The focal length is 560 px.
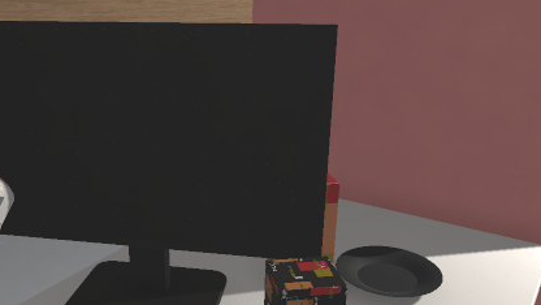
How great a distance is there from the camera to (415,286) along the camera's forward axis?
0.88 m

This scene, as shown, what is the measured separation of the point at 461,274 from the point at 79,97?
652mm

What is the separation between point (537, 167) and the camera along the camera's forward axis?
3.395 ft

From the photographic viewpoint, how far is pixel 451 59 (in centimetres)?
106.1

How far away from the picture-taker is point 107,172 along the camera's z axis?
0.76 metres

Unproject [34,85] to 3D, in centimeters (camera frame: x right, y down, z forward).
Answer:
(-31.7, -9.0, 73.5)

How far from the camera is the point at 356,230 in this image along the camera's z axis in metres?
1.08

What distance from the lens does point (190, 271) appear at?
88.2 centimetres

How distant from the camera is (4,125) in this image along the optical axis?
29.83 inches

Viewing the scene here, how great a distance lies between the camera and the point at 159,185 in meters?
0.76

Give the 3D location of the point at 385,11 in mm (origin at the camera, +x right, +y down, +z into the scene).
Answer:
(210, -260, 1098)
